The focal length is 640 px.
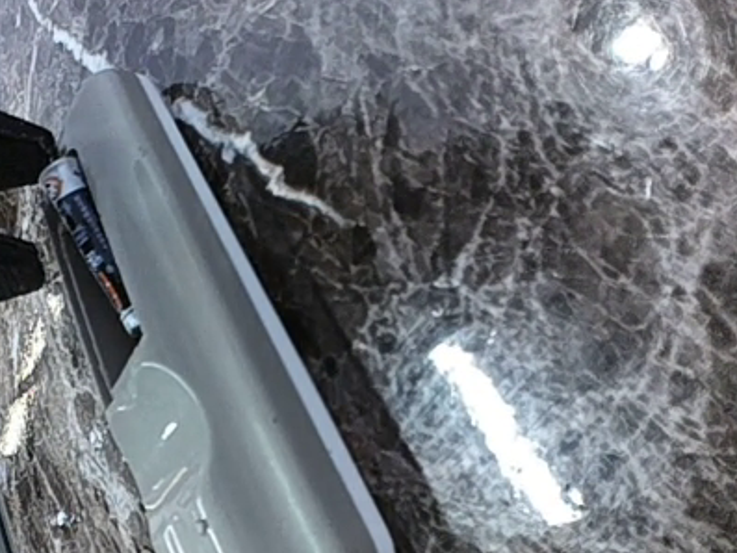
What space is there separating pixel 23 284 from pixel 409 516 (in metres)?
0.085

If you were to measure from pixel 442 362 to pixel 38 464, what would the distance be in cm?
19.2

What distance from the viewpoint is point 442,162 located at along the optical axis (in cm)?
9.0

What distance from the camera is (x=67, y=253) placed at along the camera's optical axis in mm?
124

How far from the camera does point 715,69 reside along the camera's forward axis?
6.4 centimetres

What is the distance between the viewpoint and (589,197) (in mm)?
75

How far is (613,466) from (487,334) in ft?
0.080

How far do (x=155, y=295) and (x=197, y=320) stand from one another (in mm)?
12

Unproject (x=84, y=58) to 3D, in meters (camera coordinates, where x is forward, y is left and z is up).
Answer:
(0.184, 0.090, 0.073)

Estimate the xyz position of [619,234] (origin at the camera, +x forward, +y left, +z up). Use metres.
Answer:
(0.073, -0.030, 0.005)

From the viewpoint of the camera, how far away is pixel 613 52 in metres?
0.073

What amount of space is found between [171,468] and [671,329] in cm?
7.8

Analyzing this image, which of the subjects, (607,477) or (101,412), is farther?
(101,412)

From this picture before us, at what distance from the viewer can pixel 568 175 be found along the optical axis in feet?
0.254

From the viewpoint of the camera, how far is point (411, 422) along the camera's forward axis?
9.3 cm

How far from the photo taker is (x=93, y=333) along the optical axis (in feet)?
0.383

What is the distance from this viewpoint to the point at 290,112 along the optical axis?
114 millimetres

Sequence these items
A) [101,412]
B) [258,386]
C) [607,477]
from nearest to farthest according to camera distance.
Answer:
[607,477] < [258,386] < [101,412]

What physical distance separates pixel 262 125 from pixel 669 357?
84 millimetres

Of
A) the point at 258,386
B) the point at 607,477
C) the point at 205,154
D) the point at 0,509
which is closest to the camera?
the point at 607,477

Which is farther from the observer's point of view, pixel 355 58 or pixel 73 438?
pixel 73 438

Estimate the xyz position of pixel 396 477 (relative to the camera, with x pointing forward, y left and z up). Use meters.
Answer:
(0.094, -0.005, -0.031)
